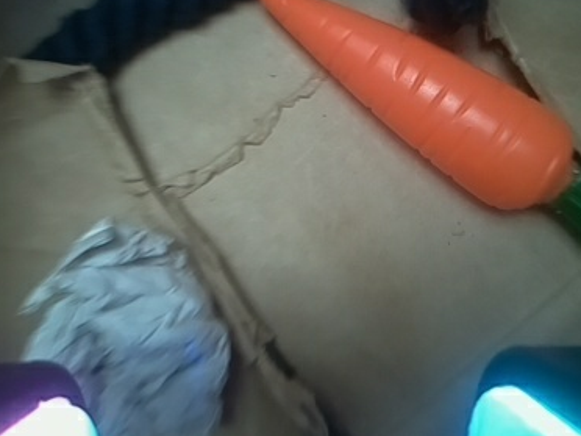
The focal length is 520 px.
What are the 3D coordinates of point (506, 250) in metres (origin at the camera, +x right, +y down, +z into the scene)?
(0.064, 0.010, 0.153)

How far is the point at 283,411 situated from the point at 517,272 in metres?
0.078

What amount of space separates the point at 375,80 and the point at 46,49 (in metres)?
0.095

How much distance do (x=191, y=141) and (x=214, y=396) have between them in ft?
0.253

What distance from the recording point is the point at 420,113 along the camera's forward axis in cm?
14.2

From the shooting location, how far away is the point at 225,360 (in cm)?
12.6

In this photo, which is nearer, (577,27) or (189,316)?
(189,316)

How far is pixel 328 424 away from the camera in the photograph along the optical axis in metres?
0.154

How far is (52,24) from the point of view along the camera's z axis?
6.10 inches

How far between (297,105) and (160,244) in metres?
0.063

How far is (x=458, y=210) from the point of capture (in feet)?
0.509

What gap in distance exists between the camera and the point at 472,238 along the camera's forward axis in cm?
15.4

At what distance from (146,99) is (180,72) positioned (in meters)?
0.014

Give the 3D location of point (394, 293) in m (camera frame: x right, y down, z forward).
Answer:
(0.031, 0.022, 0.155)

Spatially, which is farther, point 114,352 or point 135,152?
point 135,152

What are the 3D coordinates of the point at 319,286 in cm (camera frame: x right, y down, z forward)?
(0.9, 2.1, 15.6)

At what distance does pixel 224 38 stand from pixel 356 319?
3.79 inches

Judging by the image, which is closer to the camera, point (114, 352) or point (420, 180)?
point (114, 352)

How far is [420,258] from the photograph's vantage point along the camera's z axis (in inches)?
6.11

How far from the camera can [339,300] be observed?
15.6 cm

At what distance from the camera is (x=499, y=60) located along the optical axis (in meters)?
0.154
